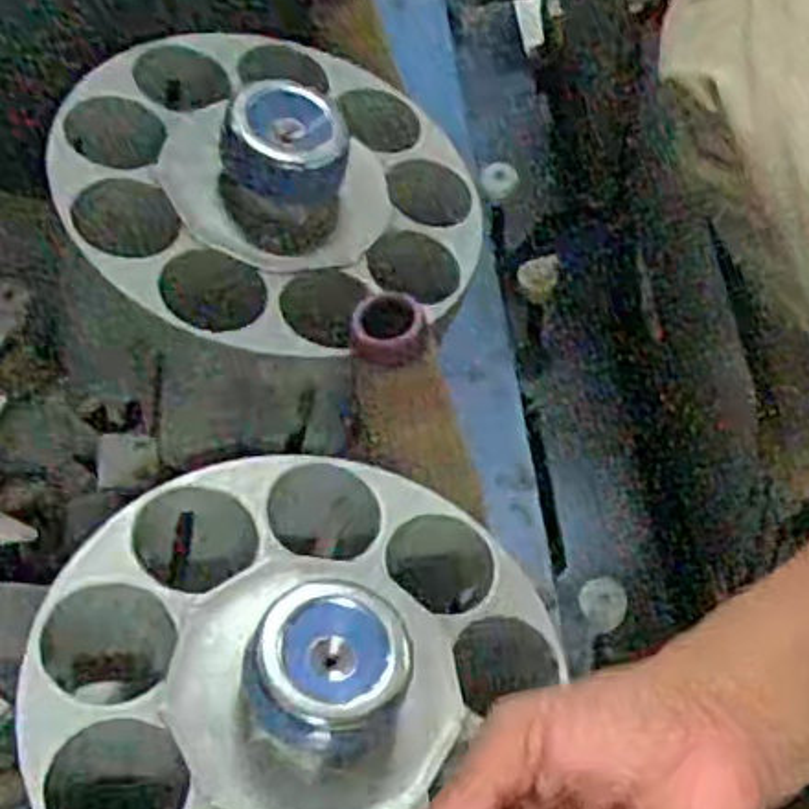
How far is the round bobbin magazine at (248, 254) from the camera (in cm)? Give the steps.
Edges: (51, 197), (480, 197)
True size ≈ 24.5 cm
Size in the image = 480 - 51 = 429 px
Focal length ≈ 1110 px
Distance = focal length · true size / size in the image = 1110 · 24.5 / 429 = 63.4 cm
